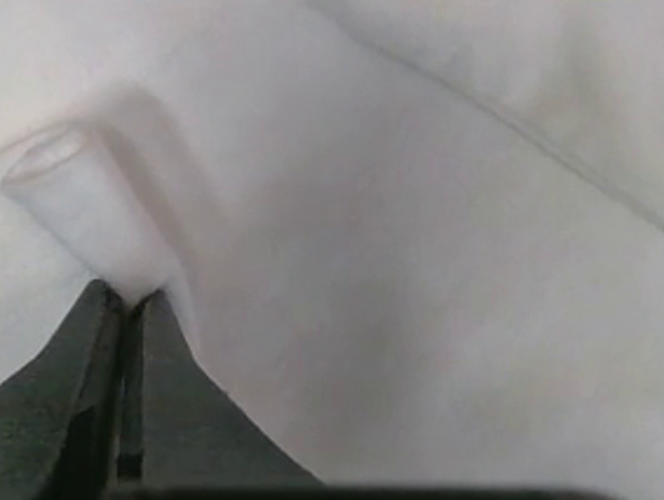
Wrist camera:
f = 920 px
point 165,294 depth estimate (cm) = 14.1
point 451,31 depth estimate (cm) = 15.2
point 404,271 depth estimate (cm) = 16.2
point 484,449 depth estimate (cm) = 17.3
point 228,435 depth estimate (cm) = 8.7
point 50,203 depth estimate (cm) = 14.3
